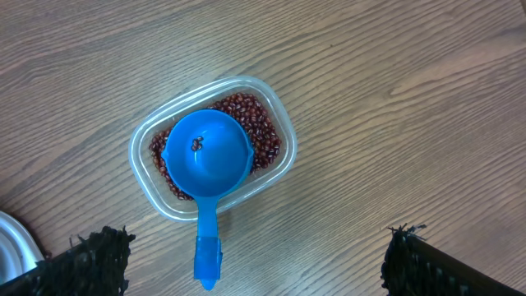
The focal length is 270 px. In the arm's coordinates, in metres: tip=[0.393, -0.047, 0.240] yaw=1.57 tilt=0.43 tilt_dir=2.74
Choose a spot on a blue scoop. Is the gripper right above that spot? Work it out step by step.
Blue scoop: pixel (209, 169)
Going straight down, the gripper lands at: (230, 175)
Gap right in the image: about -0.021 m
Gap up in the image: about 0.004 m
Image right, in the arm's axes = (cos(yaw), sin(yaw)) = (cos(1.57), sin(1.57)) = (0.001, 1.000)
Image up, in the arm's axes = (-sin(yaw), cos(yaw)) = (-1.000, 0.001)
Move = gap right * image right + gap up * image up = -0.021 * (0.001, 1.000) + 0.004 * (-1.000, 0.001) = (-0.004, -0.021) m
Target = tip + move = (0.393, -0.047) + (-0.004, -0.021) = (0.389, -0.068) m
Length of the move = sqrt((-0.004)^2 + (-0.021)^2) = 0.021 m
Lined up (within 0.02 m)? 0.021 >= 0.02, so no
